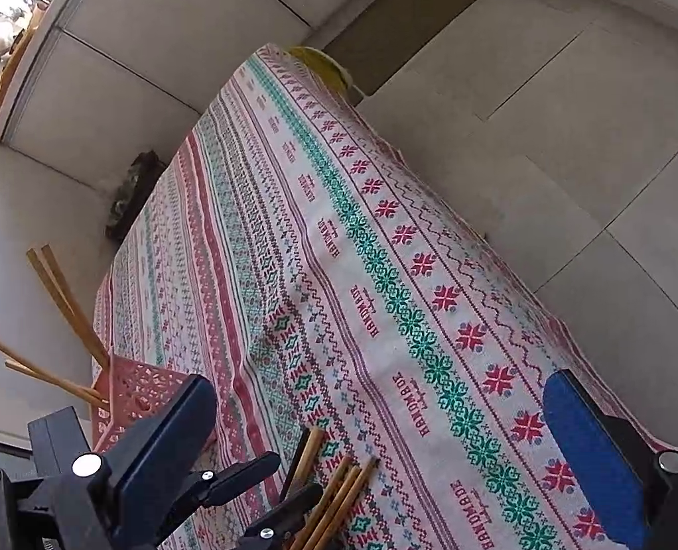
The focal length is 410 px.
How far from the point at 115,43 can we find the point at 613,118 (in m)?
1.161

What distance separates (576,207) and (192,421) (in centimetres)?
53.9

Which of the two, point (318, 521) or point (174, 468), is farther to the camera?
point (318, 521)

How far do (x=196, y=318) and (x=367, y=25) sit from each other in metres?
0.976

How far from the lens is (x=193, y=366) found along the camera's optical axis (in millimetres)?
403

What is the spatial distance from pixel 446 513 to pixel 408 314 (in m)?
0.115

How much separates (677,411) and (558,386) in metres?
0.407

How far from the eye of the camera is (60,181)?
40.87 inches

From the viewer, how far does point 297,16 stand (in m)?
0.990

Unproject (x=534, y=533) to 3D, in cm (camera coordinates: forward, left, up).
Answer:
(14.4, -8.6, -12.1)

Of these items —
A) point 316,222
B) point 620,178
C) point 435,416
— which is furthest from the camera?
point 620,178

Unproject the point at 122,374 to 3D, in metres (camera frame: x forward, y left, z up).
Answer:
(0.305, 0.185, -0.084)

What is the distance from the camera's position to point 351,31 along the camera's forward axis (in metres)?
1.041

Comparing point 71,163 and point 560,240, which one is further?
point 71,163

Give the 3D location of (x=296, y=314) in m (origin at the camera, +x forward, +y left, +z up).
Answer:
(0.307, 0.032, -0.030)

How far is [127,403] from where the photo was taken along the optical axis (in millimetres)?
289

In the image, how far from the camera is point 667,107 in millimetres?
406

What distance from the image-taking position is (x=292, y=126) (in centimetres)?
41.4

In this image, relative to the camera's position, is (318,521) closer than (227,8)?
Yes

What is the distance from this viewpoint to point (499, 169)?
1.918ft

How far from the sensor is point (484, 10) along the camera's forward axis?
0.715 metres

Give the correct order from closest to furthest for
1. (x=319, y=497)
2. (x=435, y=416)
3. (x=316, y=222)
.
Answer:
(x=435, y=416)
(x=319, y=497)
(x=316, y=222)

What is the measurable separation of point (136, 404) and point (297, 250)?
18.6 centimetres
